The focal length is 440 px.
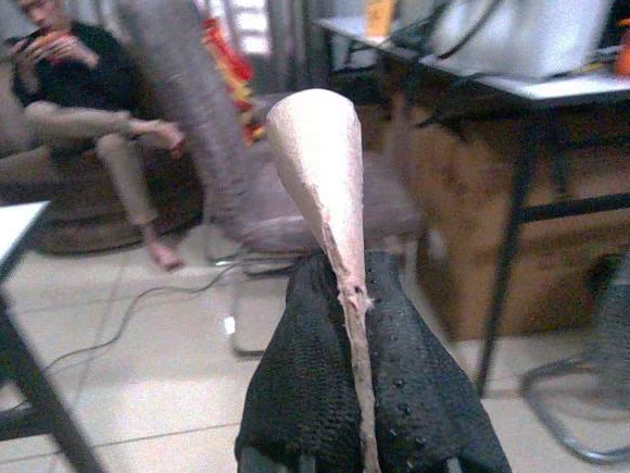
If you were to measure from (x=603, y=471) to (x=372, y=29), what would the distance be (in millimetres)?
1285

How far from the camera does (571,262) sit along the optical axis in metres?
1.035

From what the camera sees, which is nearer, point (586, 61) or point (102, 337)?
point (586, 61)

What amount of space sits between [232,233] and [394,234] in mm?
347

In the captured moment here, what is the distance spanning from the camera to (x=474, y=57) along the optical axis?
2.652ft

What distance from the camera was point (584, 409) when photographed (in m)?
0.966

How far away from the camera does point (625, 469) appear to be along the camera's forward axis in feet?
2.833

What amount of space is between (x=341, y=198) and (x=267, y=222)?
2.837 feet

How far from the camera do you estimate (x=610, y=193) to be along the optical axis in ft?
3.024

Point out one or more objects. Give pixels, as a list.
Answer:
- person [75, 94]

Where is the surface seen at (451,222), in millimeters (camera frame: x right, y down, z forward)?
(335, -34, 1089)

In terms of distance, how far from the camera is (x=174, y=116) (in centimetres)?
85.0

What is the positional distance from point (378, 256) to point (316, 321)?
26mm

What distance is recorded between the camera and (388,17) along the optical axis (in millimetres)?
1345

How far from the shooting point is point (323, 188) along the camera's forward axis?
8.8 cm

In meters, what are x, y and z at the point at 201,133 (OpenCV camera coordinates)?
(-0.220, -0.200, 0.856)

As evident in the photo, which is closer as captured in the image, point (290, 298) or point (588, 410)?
point (290, 298)

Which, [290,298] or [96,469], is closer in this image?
[290,298]
